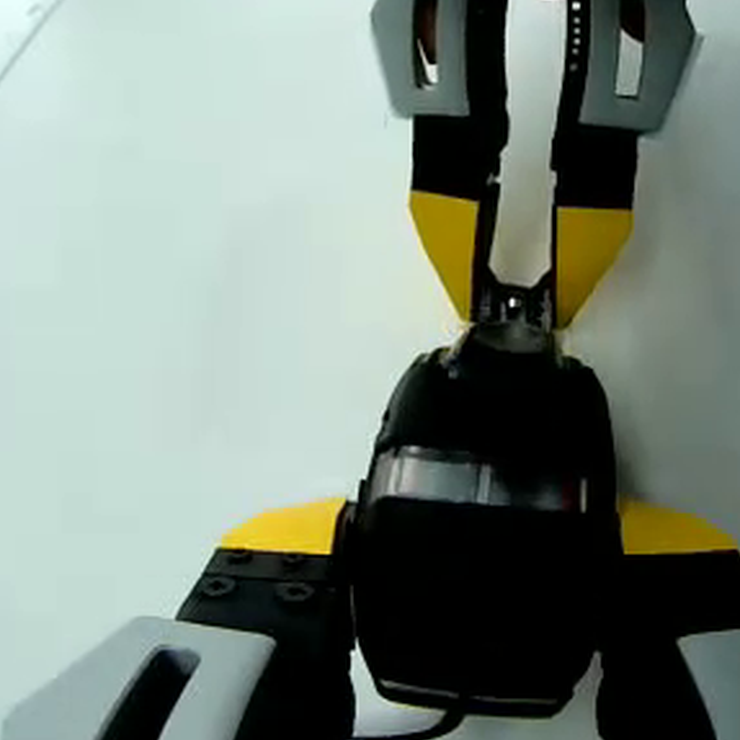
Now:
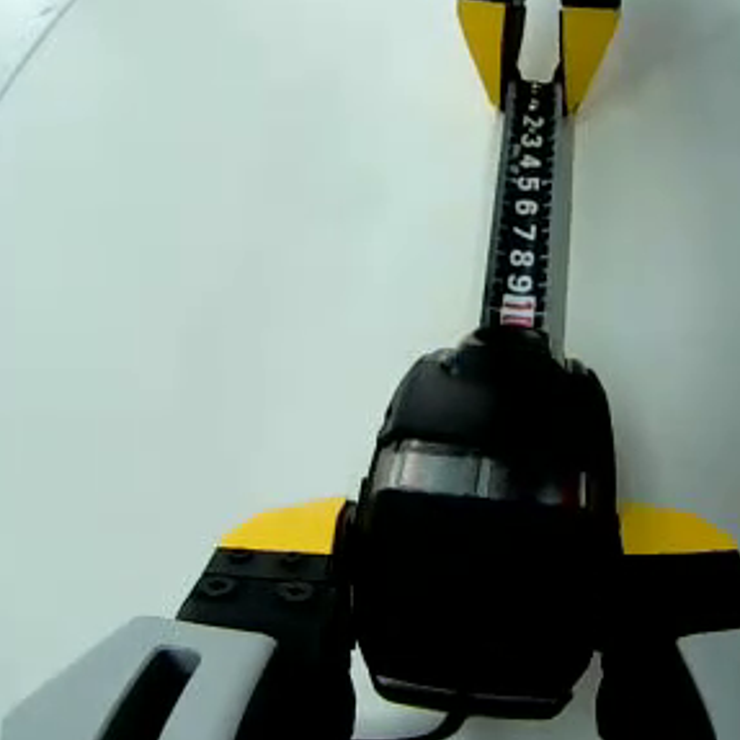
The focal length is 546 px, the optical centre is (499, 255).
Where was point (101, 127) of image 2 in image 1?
[90, 131]
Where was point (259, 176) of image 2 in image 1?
[248, 180]
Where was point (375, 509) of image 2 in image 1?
[374, 514]
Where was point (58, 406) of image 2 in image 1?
[50, 413]
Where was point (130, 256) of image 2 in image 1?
[120, 262]
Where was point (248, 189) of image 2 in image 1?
[238, 193]
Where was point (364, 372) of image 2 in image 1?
[357, 376]
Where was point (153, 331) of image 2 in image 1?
[144, 337]
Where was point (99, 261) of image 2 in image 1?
[89, 267]
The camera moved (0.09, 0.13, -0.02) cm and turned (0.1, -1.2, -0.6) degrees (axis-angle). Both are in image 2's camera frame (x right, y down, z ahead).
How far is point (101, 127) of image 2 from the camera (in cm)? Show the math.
Match in image 1: (90, 131)
Lens distortion: too large to triangulate
Depth by eye ≈ 24.7 cm
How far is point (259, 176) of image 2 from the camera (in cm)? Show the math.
Match in image 1: (248, 180)
Lens distortion: too large to triangulate
Depth by eye ≈ 21.8 cm
